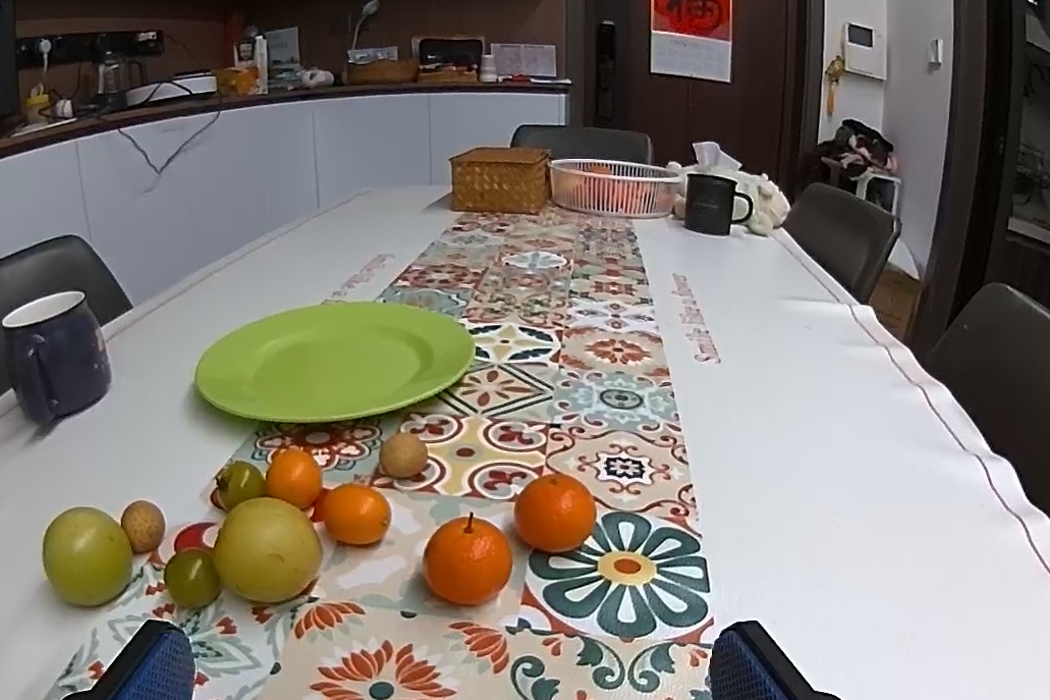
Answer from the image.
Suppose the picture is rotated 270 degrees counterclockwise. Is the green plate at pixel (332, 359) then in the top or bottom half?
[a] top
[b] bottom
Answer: [a]
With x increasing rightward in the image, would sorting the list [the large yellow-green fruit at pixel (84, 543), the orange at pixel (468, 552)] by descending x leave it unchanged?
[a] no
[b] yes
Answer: [a]
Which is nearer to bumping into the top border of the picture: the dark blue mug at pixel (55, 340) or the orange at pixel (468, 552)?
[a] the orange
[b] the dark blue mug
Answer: [b]
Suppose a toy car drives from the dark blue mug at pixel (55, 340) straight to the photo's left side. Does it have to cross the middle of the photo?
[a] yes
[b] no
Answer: [b]
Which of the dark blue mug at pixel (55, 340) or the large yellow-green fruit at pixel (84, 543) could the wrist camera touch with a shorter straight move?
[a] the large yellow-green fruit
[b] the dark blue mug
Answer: [a]
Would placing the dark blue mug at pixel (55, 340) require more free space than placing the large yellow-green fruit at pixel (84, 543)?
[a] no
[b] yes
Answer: [b]
